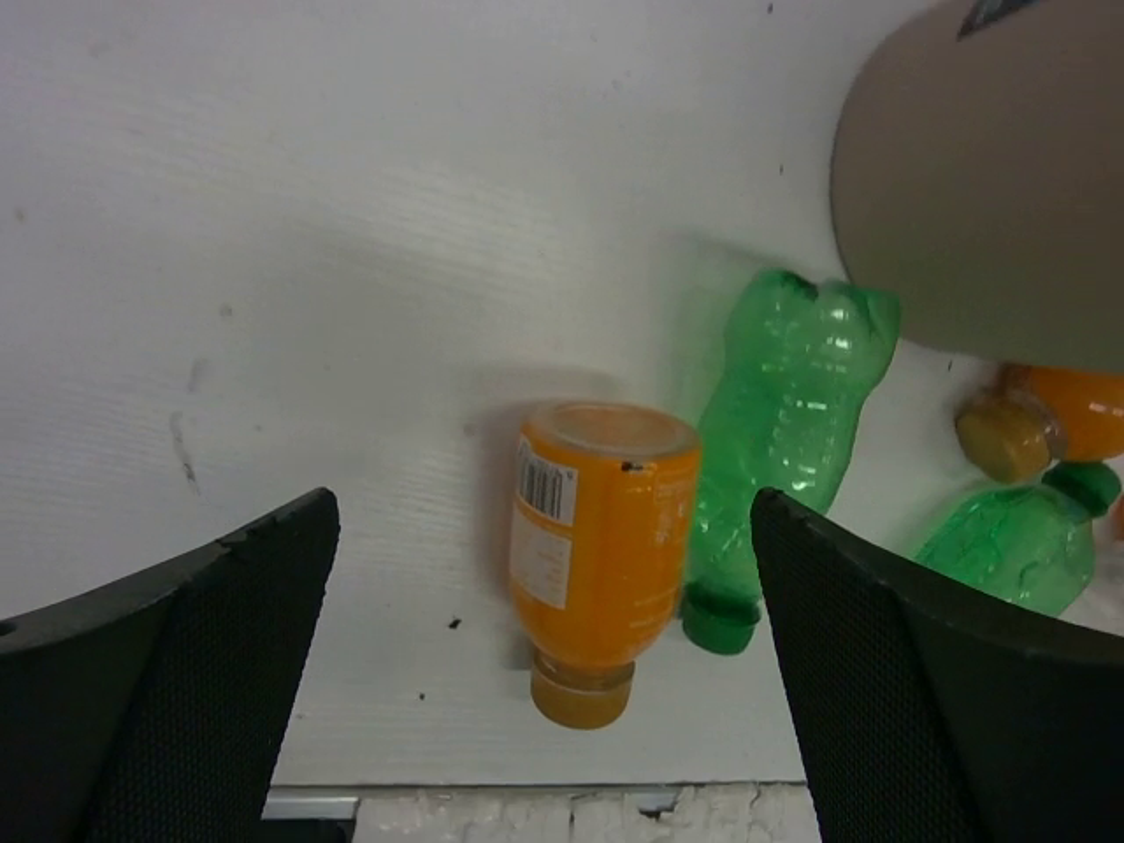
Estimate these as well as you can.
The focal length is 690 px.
The green bottle seen at (810, 350) is the target. Which way does the orange cap seen at (1001, 434) have to move in the image to reach it, right or left?
A) right
B) left

B

How far should the orange bottle seen at (606, 475) move left/right, up/down and forward/back, in the camera's frame, to reach where the green bottle seen at (810, 350) is?
A) 7 centimetres right, 4 centimetres down, 3 centimetres forward
B) 7 centimetres left, 4 centimetres down, 3 centimetres forward
C) 7 centimetres left, 4 centimetres up, 3 centimetres forward
D) 7 centimetres right, 4 centimetres up, 3 centimetres forward

D

Given a maximum jaw aperture of 2.8 centimetres, is the orange cap seen at (1001, 434) narrow enough to be grasped between the jaws?
A) No
B) Yes

A

The orange bottle seen at (606, 475) is where the orange cap seen at (1001, 434) needs to go. Does it have to move closer to the camera or farther from the camera?
A) farther
B) closer

B

